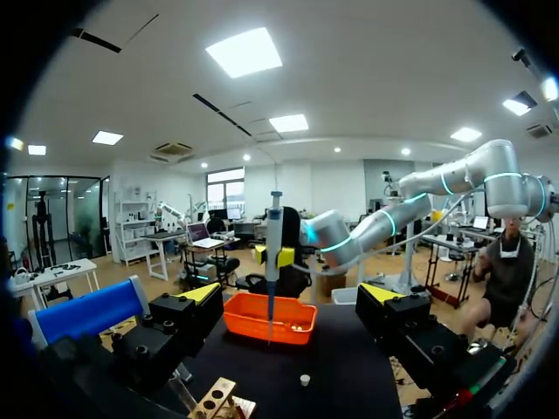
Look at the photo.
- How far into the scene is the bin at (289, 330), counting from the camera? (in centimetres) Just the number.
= 44
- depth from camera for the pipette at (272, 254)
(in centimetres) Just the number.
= 29
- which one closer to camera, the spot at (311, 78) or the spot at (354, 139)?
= spot at (311, 78)
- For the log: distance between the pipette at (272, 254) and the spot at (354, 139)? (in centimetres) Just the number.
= 386
